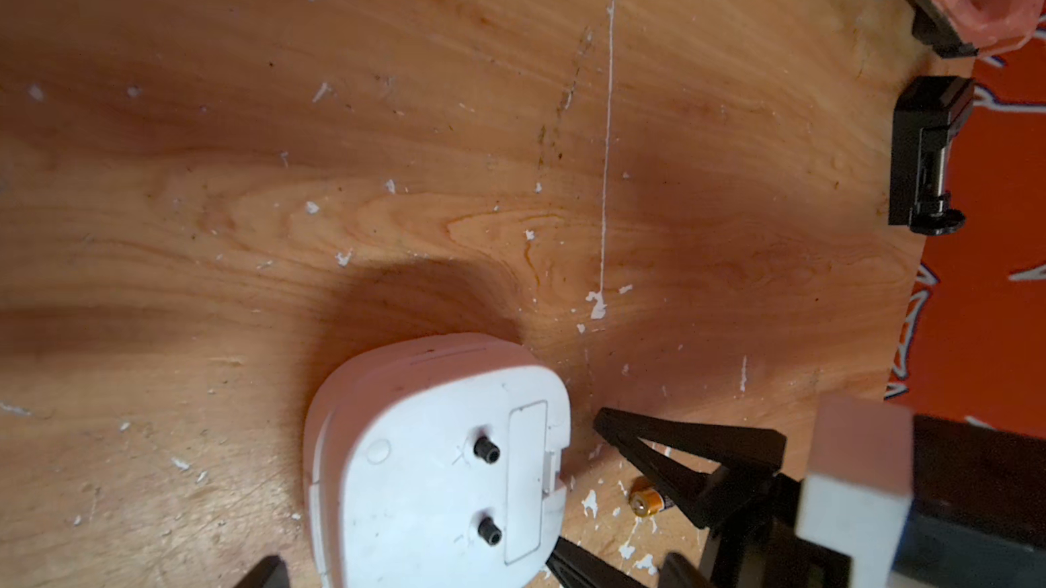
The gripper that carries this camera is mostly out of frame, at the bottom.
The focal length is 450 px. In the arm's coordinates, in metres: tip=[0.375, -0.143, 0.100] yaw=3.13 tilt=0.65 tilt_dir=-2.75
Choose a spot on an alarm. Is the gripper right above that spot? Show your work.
Alarm: at (433, 497)
Where the gripper would land: (389, 484)
Error right in the picture: about 0.015 m
Error up in the picture: about -0.009 m
Picture right, in the arm's axes = (cos(yaw), sin(yaw)) = (cos(3.13), sin(3.13)) = (-1.000, 0.012)
Picture up, in the arm's axes = (-sin(yaw), cos(yaw)) = (-0.012, -1.000)
Move = error right * picture right + error up * picture up = 0.015 * (-1.000, 0.012) + (-0.009) * (-0.012, -1.000) = (-0.015, 0.009) m
New position = tip + move = (0.375, -0.143) + (-0.015, 0.009) = (0.360, -0.134) m
Length of the move = sqrt((-0.015)^2 + 0.009^2) = 0.017 m
Lined up (within 0.02 m)? 0.017 < 0.02, so yes
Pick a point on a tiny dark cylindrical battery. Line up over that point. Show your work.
Tiny dark cylindrical battery: at (647, 504)
Where the gripper would land: (389, 484)
Error right in the picture: about 0.173 m
Error up in the picture: about -0.087 m
Picture right, in the arm's axes = (cos(yaw), sin(yaw)) = (cos(3.13), sin(3.13)) = (-1.000, 0.012)
Picture up, in the arm's axes = (-sin(yaw), cos(yaw)) = (-0.012, -1.000)
Move = error right * picture right + error up * picture up = 0.173 * (-1.000, 0.012) + (-0.087) * (-0.012, -1.000) = (-0.172, 0.089) m
New position = tip + move = (0.375, -0.143) + (-0.172, 0.089) = (0.203, -0.054) m
Length of the move = sqrt((-0.172)^2 + 0.089^2) = 0.194 m
Lined up to begin with (within 0.02 m)? 0.194 >= 0.02, so no
